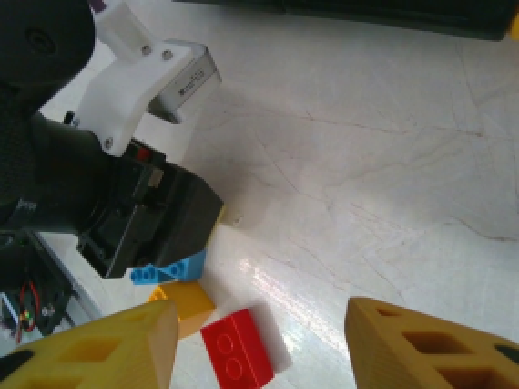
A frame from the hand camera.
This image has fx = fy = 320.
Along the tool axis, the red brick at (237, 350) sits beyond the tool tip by 7.3 cm.
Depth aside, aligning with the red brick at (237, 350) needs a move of 1.3 cm to the left and 11.0 cm down.
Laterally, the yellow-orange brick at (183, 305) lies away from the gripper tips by 5.4 cm to the left.
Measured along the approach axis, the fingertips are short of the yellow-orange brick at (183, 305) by 10.1 cm.
